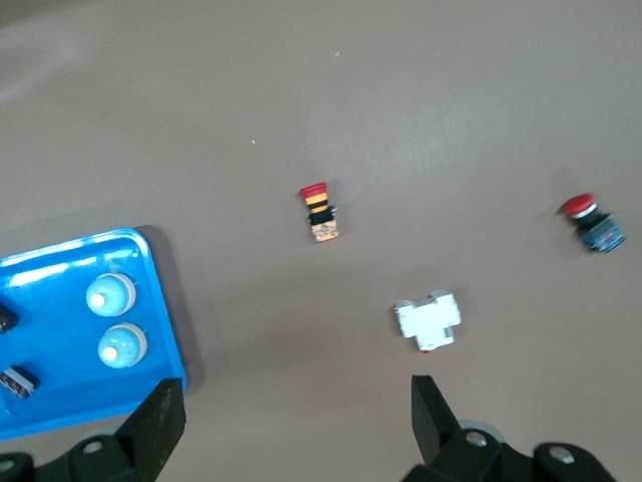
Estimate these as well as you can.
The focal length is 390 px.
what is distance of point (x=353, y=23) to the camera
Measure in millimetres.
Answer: Depth: 528 millimeters.
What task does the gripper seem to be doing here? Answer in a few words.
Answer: Possibly sorting small objects into a tray
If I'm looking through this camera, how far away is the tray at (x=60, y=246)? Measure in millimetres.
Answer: It's 542 millimeters away.
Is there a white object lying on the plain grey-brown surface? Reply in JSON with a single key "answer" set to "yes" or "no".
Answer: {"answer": "yes"}
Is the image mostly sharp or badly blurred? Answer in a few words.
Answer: Mostly sharp
